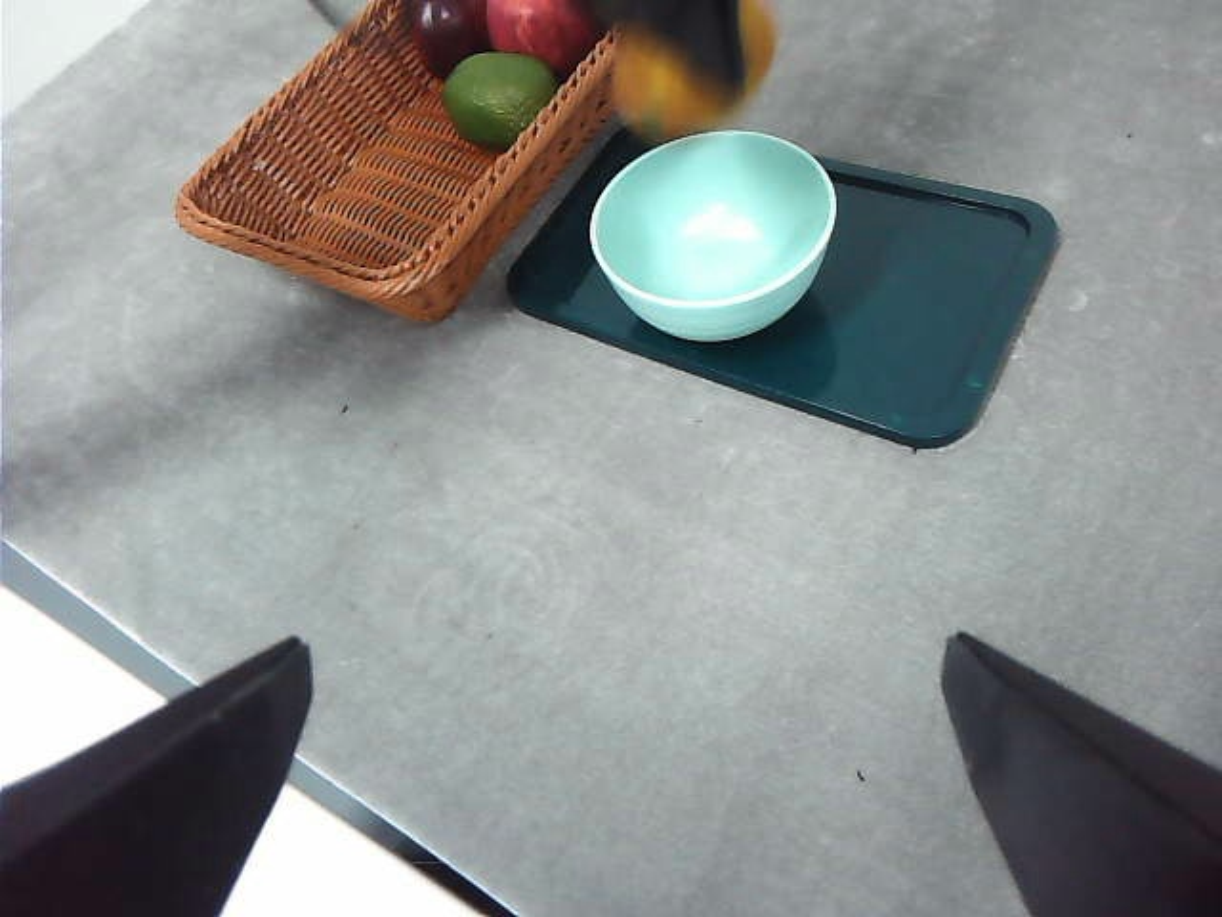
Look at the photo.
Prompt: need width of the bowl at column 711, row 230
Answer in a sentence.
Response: To fit around the bowl at column 711, row 230, the fingers should spread 11.9 cm.

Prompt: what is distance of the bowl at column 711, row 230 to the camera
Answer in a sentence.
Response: The bowl at column 711, row 230 lies at roughly 47.1 cm from the camera.

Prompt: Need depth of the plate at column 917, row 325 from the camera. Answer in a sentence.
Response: The estimated depth of the plate at column 917, row 325 from the camera is 43.1 cm.

